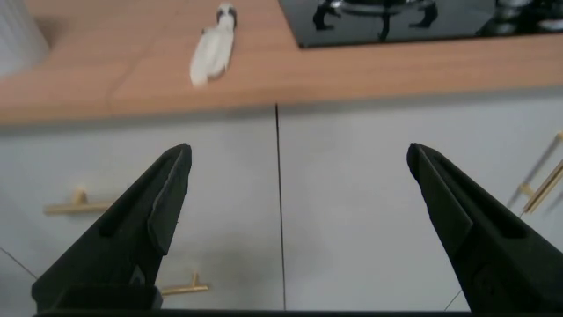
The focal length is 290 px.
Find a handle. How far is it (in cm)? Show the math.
Location: (76, 208)
Endpoints: (77, 190), (78, 213)
Size in the image = sqrt((78 - 77)**2 + (213 - 190)**2) = 23 px
Actual size ~ 3.2 cm
Distance from the camera = focal length * actual size / size in the image = 290 * 3.2 / 23 = 40.3 cm
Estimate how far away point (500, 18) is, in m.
0.39
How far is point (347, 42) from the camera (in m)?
0.34
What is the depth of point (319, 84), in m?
0.28
